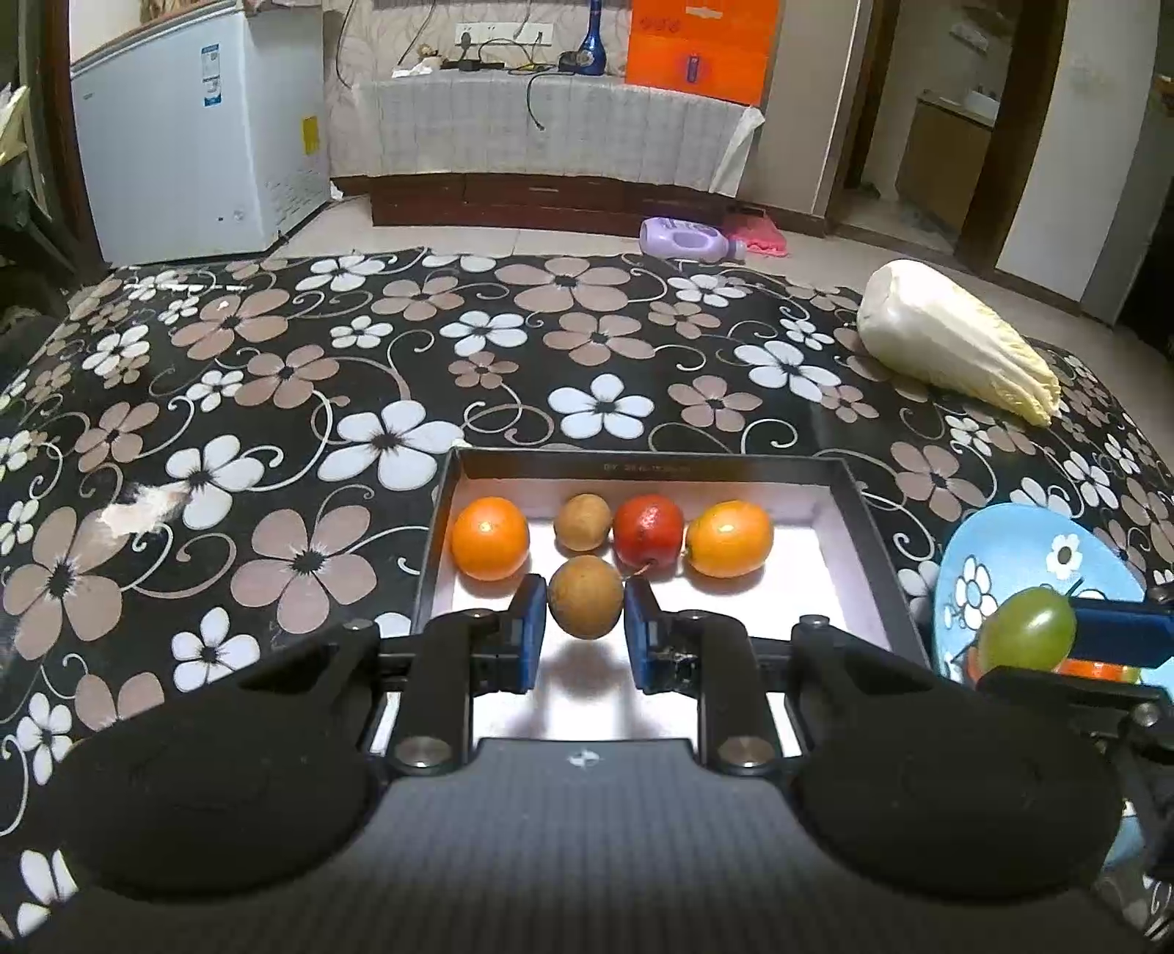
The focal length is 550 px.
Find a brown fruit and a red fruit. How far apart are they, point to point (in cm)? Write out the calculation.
Brown fruit: pixel (582, 522), depth ≈ 21.8 cm
Red fruit: pixel (648, 533), depth ≈ 21.0 cm
Difference in the image plane ≈ 2.6 cm
Depth difference = 21.8 - 21.0 = 0.8 cm
Distance = √(difference in the image plane² + depth difference²) = √(2.6² + 0.8²) = 2.7 cm
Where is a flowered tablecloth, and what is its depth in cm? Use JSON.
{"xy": [294, 412], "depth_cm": 28.5}
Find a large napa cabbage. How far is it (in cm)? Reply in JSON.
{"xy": [954, 342], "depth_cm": 32.5}
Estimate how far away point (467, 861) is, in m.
0.04
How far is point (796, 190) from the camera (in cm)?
185.0
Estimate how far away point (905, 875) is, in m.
0.04
